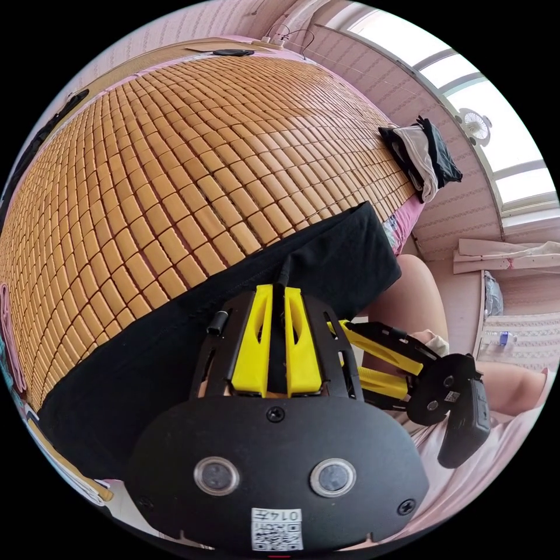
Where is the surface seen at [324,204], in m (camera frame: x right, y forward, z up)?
(0.067, 0.237, 0.129)

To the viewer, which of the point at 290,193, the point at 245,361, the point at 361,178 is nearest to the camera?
the point at 245,361

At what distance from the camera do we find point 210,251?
0.179m

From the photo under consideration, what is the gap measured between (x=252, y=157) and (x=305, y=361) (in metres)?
0.266

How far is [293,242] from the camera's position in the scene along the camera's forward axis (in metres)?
0.201

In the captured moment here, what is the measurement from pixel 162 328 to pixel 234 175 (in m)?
0.211

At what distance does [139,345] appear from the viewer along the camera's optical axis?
0.126 meters

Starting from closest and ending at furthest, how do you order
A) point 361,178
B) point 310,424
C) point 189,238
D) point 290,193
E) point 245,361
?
point 310,424 < point 245,361 < point 189,238 < point 290,193 < point 361,178

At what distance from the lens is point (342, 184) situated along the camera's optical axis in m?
0.258

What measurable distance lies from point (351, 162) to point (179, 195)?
337 mm

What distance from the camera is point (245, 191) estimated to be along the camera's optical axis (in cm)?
19.7

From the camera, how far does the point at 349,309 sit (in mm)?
230

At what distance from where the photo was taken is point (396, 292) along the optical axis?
0.989 ft

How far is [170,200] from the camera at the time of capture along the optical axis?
163 mm

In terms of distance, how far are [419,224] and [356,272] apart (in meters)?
1.658

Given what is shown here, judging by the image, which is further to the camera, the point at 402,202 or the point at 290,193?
the point at 402,202

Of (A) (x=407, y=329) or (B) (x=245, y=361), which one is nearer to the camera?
(B) (x=245, y=361)

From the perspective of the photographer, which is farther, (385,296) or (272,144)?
(385,296)

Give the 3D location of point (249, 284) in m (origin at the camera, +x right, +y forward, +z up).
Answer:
(-0.035, 0.176, 0.002)

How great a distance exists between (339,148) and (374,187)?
0.115 meters

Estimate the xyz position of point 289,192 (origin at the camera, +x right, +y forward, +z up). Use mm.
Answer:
(11, 217, 135)

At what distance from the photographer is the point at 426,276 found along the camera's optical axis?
0.968ft

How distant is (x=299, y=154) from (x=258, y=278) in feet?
0.762
